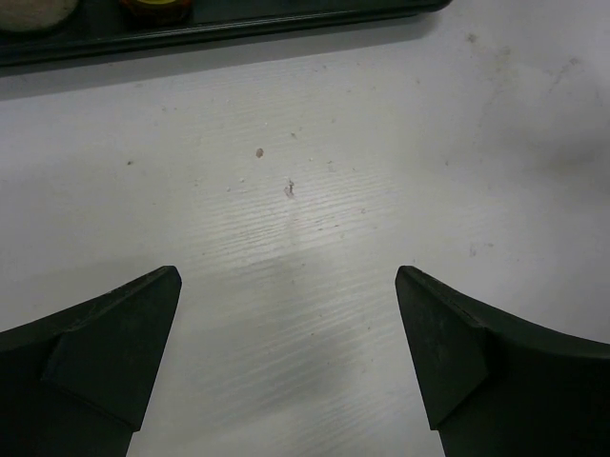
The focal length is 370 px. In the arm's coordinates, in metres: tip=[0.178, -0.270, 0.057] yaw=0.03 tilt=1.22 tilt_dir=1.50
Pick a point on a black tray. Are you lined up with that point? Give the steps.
Black tray: at (98, 29)
Spot straight below the gripper: (265, 294)
Error right in the picture ≈ -0.103 m
Error up in the picture ≈ 0.150 m
Picture right, in the arm's axes = (cos(yaw), sin(yaw)) = (cos(0.03), sin(0.03)) = (1.000, 0.030)
Picture up, in the arm's axes = (-sin(yaw), cos(yaw)) = (-0.030, 1.000)
Move = error right × picture right + error up × picture up = -0.103 × (1.000, 0.030) + 0.150 × (-0.030, 1.000) = (-0.107, 0.147) m
Target = tip + move = (0.178, -0.270) + (-0.107, 0.147) = (0.071, -0.123) m
Distance to move = √((-0.107)² + 0.147²) = 0.182 m
Lined up (within 0.02 m)? 0.182 ≥ 0.02, so no
